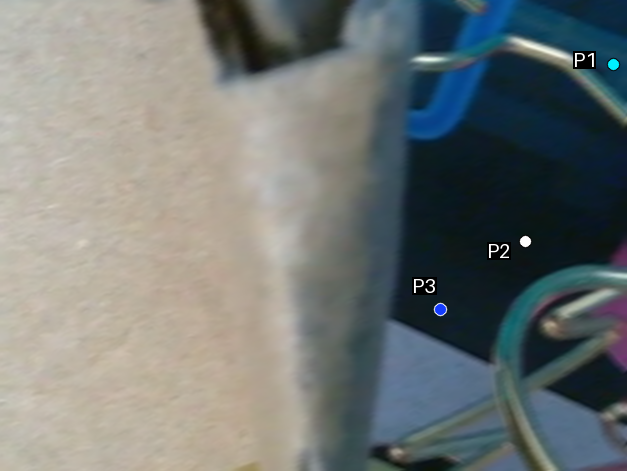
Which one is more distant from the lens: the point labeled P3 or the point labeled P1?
the point labeled P3
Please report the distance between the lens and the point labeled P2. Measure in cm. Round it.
approximately 43 cm
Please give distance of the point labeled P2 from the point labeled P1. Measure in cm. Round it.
approximately 12 cm
